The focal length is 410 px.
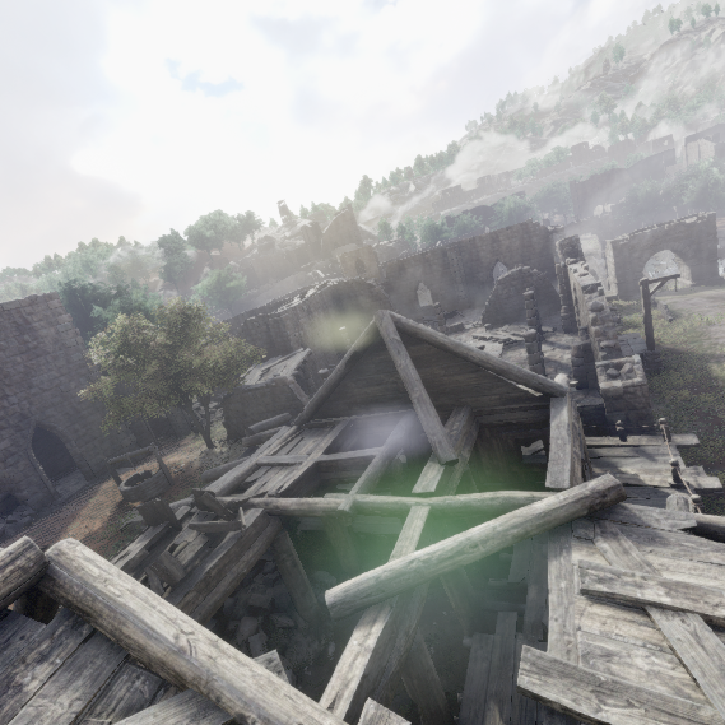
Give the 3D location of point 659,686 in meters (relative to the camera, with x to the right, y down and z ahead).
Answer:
(3.00, 3.28, 4.02)

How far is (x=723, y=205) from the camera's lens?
58.3 meters

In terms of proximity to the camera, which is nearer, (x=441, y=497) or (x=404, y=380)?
(x=441, y=497)

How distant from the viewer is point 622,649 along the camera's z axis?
4407 mm

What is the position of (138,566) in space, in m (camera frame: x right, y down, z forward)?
(-4.96, 4.52, 8.88)

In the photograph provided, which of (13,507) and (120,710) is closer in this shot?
(120,710)

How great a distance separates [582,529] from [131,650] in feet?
19.5

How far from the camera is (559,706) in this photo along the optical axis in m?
3.90

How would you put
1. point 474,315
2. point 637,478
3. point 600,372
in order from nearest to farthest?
point 637,478
point 600,372
point 474,315

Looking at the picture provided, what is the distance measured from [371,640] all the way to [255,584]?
7.36 meters

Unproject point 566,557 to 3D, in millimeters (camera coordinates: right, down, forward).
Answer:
(2895, 2773, 5705)

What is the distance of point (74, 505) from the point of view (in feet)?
59.2

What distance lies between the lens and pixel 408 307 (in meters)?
46.6

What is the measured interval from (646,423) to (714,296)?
870 inches

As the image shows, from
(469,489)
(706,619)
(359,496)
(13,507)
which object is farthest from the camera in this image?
(13,507)

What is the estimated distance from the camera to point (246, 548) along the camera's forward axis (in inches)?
344

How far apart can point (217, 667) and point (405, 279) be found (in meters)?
44.1

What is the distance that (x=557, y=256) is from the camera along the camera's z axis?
26.5 m

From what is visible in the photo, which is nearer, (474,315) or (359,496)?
(359,496)

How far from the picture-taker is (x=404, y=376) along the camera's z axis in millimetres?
10260

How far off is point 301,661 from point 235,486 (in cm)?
468

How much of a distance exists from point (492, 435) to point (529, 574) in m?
3.75

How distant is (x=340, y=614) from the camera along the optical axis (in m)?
5.82
